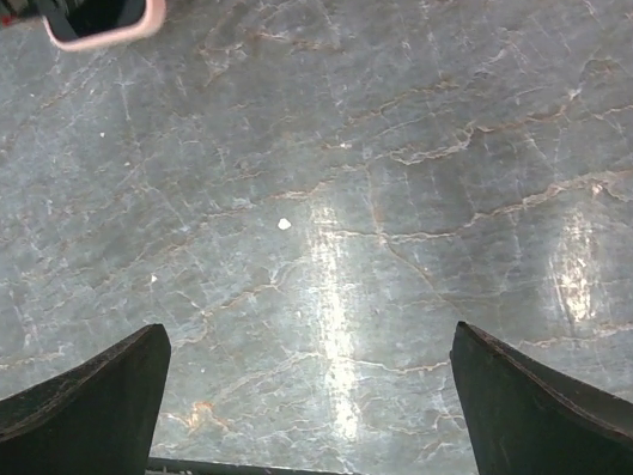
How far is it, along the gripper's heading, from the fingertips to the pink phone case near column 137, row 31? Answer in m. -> ~0.170 m
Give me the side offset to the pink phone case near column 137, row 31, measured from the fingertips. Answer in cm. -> 8.4 cm to the left
